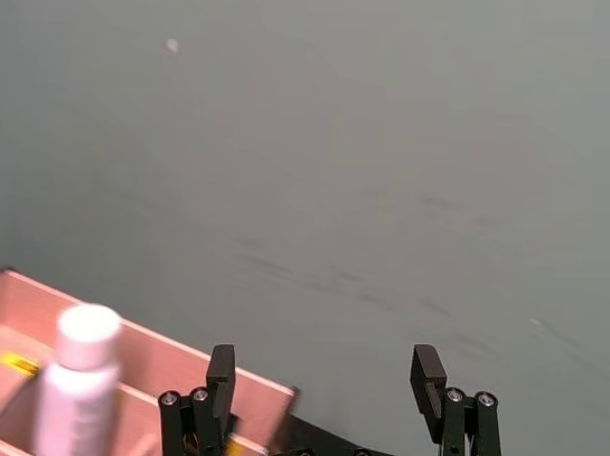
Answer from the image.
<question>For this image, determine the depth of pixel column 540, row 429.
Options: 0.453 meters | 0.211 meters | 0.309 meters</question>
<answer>0.453 meters</answer>
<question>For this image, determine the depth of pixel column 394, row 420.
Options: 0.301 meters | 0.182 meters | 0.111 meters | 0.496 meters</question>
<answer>0.496 meters</answer>
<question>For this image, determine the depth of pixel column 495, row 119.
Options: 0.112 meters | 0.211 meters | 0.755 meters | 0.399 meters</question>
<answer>0.399 meters</answer>
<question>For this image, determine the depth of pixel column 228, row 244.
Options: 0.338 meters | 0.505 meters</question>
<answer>0.505 meters</answer>
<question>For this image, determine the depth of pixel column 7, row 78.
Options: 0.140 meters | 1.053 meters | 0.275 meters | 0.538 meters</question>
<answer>0.538 meters</answer>
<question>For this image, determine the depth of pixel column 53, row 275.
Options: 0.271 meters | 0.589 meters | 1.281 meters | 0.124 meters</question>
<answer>0.589 meters</answer>
